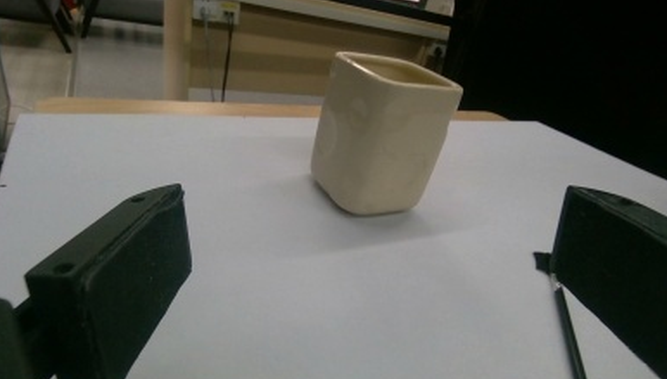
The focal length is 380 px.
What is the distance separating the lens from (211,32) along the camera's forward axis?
4.968 feet

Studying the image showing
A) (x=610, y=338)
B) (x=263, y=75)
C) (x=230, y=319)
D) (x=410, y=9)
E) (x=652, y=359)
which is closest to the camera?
(x=652, y=359)

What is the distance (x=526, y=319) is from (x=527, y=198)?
0.21 metres

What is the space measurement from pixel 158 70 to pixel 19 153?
9.414 feet

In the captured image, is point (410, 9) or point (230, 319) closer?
point (230, 319)

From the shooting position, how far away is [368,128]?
0.839 feet

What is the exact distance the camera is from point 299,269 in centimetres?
23.4

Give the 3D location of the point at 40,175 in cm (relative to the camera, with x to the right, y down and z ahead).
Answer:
(-20.7, -1.0, 26.2)

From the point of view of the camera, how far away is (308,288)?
22.2cm

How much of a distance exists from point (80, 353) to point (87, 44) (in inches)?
145.82

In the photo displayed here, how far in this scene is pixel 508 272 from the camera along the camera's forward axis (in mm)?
281

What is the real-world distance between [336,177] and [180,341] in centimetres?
15.9

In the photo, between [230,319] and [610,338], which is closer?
[230,319]

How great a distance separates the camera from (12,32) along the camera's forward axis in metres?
2.86

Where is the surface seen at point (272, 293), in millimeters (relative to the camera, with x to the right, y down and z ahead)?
(-35, 59, 212)

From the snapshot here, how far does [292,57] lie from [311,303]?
1.67 m

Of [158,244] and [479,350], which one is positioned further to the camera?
[479,350]

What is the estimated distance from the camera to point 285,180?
32.6cm

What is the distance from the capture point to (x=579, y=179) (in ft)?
1.66

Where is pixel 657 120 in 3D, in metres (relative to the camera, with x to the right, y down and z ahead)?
(0.898, -0.192, 1.037)

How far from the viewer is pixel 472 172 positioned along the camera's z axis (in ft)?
1.46

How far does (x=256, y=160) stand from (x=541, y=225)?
28.1 centimetres

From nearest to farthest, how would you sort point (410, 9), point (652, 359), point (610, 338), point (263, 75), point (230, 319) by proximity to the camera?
point (652, 359)
point (230, 319)
point (610, 338)
point (410, 9)
point (263, 75)
